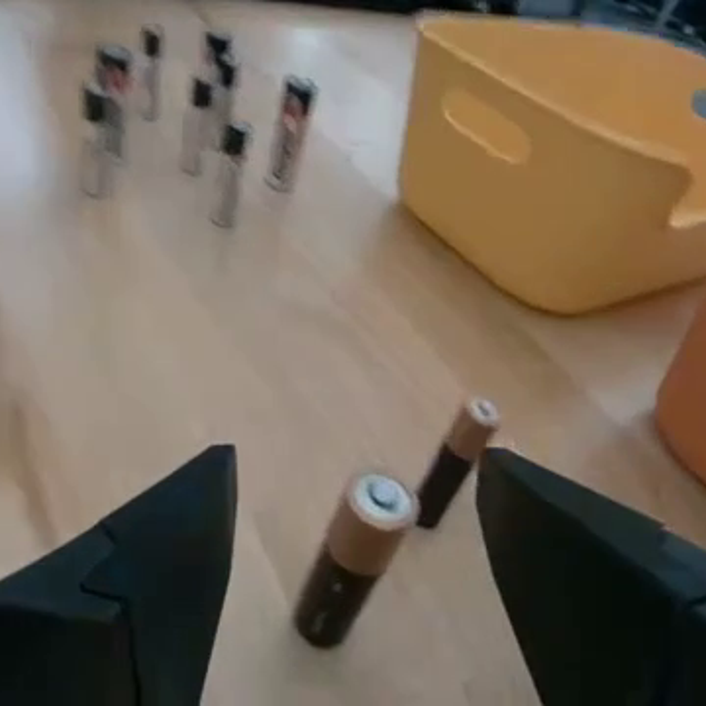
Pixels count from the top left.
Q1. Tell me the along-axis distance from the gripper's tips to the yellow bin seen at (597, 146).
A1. 12.5 cm

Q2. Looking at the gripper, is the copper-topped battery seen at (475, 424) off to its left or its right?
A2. Right

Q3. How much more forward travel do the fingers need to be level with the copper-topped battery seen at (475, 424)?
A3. 3.7 cm

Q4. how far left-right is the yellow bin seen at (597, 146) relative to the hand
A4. 8.7 cm right

